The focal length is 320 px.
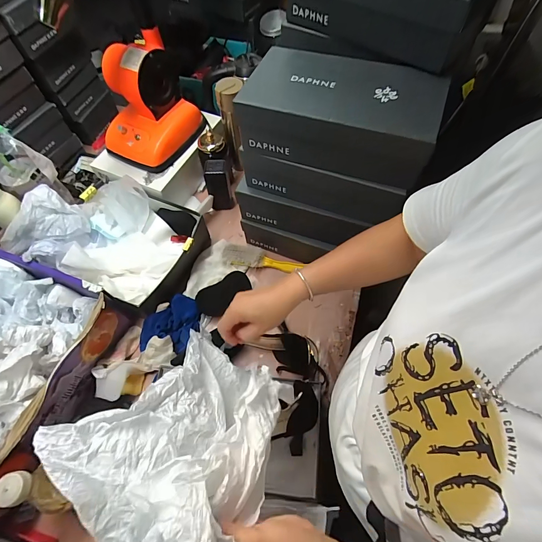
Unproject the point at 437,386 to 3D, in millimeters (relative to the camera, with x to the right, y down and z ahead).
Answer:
(132, 92, 255)

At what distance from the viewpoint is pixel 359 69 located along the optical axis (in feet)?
1.644

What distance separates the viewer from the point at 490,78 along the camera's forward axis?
63.2 cm

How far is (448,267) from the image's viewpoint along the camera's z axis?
27.3 centimetres

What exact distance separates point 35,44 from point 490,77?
3.212 feet

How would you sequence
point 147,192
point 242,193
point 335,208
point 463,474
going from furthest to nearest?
1. point 147,192
2. point 242,193
3. point 335,208
4. point 463,474

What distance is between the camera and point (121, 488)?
0.281 m

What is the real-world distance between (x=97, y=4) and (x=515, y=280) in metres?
1.068

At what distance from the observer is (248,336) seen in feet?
1.541

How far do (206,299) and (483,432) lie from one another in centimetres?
56.7

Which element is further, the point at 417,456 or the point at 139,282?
the point at 139,282

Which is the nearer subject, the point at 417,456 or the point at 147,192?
the point at 417,456

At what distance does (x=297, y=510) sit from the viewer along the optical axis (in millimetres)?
475

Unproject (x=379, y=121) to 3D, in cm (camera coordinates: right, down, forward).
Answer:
(15.1, -20.9, 44.7)

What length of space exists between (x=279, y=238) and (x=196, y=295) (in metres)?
0.228

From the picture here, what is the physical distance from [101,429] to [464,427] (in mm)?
312

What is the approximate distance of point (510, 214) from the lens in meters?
0.229

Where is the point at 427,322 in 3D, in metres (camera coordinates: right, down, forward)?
(0.131, 0.043, 0.269)

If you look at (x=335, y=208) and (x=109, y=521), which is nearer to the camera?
(x=109, y=521)

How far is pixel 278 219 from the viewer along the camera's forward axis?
682mm

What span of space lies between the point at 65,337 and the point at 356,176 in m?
0.587

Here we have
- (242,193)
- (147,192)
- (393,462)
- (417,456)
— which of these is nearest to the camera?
(417,456)

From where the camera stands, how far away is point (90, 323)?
0.585m
